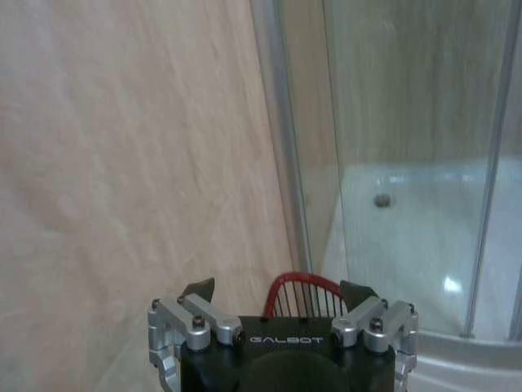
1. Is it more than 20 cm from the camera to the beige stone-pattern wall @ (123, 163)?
Yes
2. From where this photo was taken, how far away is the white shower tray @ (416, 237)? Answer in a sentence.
I'd say 55.9 cm.
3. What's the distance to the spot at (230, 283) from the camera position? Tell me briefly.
Approximately 41.9 cm.
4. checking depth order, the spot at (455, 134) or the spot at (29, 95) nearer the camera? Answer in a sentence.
The spot at (29, 95) is in front.
